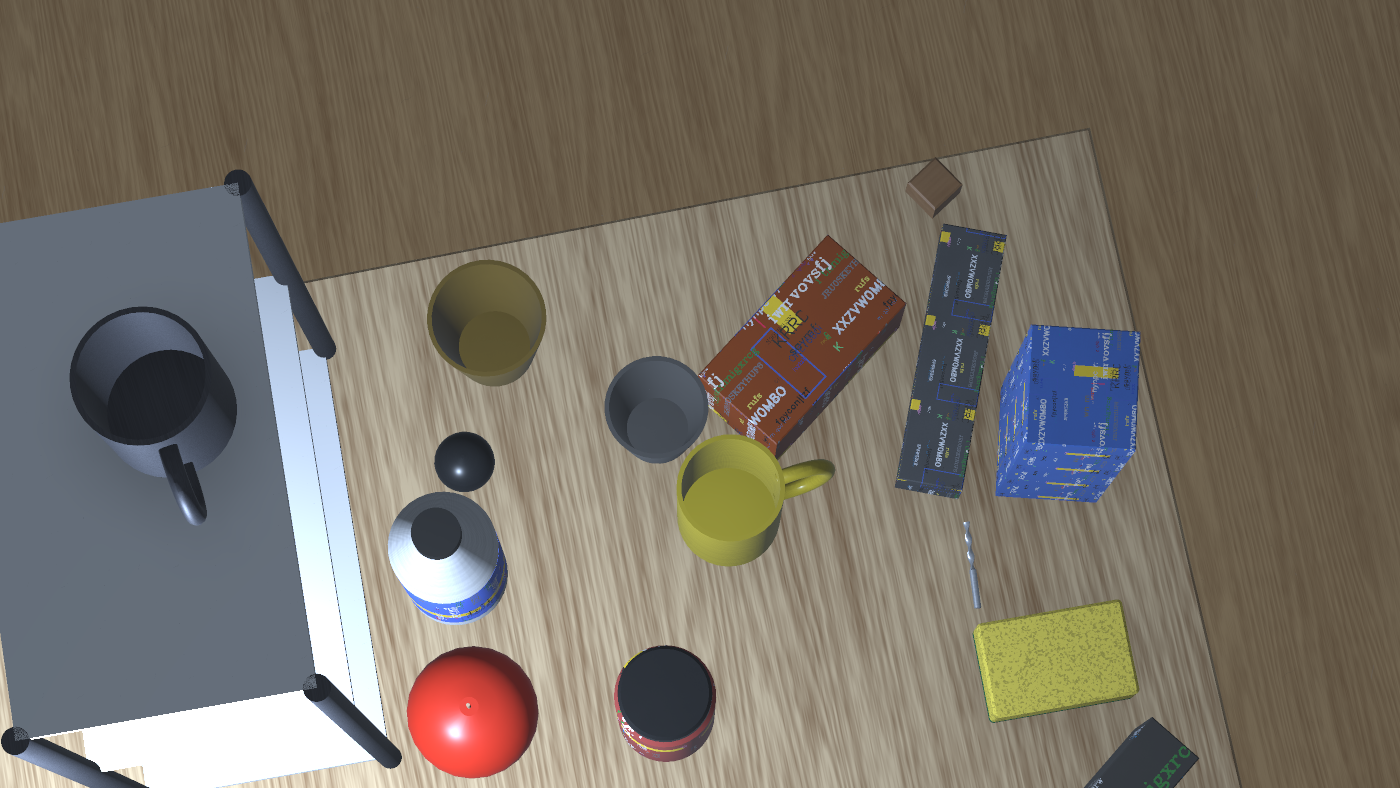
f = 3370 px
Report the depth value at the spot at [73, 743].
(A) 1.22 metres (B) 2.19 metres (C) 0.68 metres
B
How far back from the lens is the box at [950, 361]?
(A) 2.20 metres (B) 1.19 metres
A
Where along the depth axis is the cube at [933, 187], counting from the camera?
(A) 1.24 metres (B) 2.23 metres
B
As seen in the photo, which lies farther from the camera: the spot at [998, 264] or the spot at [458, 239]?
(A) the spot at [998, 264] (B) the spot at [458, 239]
B
